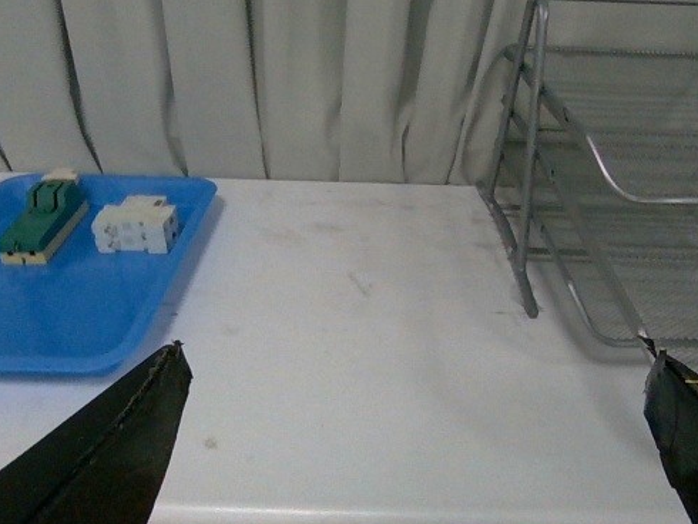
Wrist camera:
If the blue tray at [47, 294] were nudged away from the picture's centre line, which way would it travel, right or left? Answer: left
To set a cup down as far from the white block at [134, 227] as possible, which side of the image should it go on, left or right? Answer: right
